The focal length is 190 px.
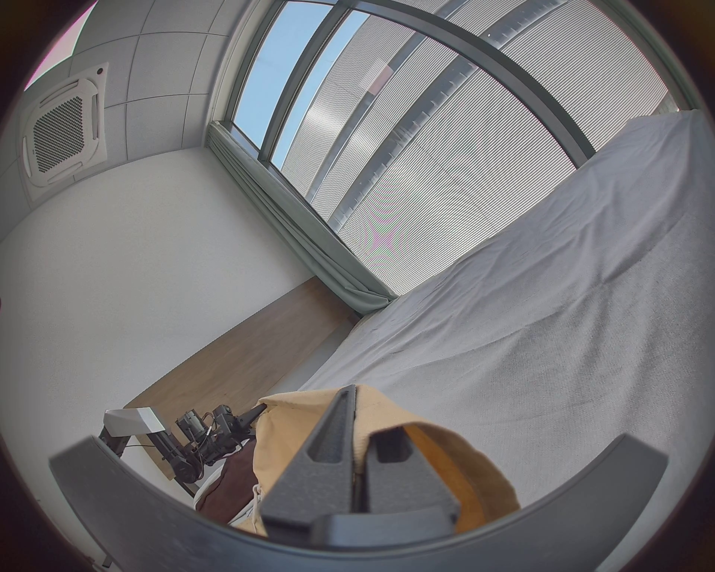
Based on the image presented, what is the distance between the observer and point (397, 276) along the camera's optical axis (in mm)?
1205

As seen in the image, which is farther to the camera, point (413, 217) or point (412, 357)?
point (413, 217)

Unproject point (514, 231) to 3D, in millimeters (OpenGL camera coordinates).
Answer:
(567, 197, -557)

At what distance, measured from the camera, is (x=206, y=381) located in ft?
2.401

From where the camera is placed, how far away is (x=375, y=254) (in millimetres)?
1222

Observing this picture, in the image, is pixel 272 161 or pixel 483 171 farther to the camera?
pixel 272 161

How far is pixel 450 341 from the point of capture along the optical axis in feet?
1.221

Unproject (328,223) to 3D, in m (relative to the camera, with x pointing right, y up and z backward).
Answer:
(-0.195, 0.445, -1.328)

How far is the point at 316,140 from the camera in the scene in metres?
1.112

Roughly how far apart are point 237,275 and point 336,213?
768 millimetres

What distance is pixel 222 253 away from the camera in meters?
1.123

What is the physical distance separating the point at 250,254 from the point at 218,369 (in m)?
0.784

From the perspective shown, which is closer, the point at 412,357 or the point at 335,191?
the point at 412,357

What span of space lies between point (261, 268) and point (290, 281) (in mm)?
215

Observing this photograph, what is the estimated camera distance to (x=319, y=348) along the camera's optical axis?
1130 mm

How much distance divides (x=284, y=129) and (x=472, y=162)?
1.383 meters

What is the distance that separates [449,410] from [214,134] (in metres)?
2.501

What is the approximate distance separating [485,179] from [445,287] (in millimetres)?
587

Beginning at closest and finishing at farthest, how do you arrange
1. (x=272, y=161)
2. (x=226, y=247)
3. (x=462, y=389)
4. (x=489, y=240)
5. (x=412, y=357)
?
1. (x=462, y=389)
2. (x=412, y=357)
3. (x=489, y=240)
4. (x=226, y=247)
5. (x=272, y=161)

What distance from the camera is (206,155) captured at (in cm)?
141.8

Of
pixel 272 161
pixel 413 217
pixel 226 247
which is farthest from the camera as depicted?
pixel 272 161

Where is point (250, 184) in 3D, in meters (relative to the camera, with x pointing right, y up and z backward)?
(-0.848, 0.821, -1.318)

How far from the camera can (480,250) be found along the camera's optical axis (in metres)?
0.716
